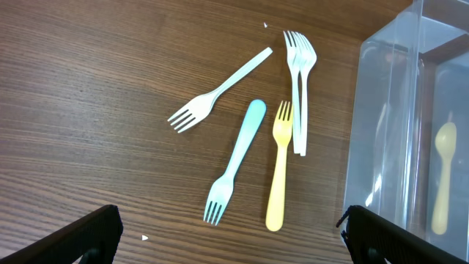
- How far should the hand move laterally to line up with the yellow fork located at (x=283, y=120)?
- Right: 63 mm
- Is the robot's tool lined up with the white fork located at (x=194, y=111), allowing 26 mm of error? Write 1 for yes and 0 for no.
- 0
- Tell me whether the jaws would still fall short of the yellow fork located at (x=283, y=120) once pushed 470 mm along their axis. Write 1 for yes and 0 for no.
- 0
- How much distance separates the camera from the white fork located at (x=194, y=111)?
- 285 mm
- How far to go forward till I'm level with the spoon located at (x=445, y=138)?
- 245 mm
